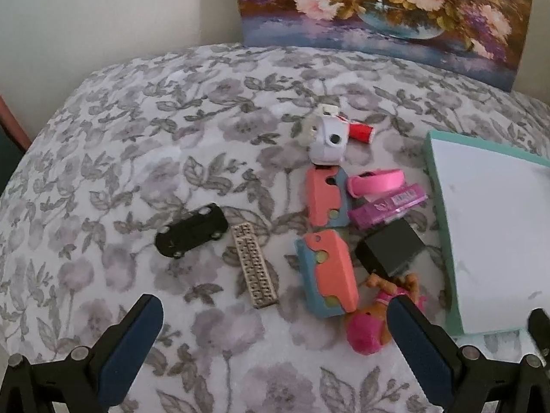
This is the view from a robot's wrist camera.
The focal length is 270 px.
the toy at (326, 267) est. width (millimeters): 42
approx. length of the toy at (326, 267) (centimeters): 7.0
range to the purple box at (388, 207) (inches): 8.6
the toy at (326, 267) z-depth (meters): 0.210
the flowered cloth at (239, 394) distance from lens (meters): 0.190
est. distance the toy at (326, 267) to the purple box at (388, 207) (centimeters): 7.8
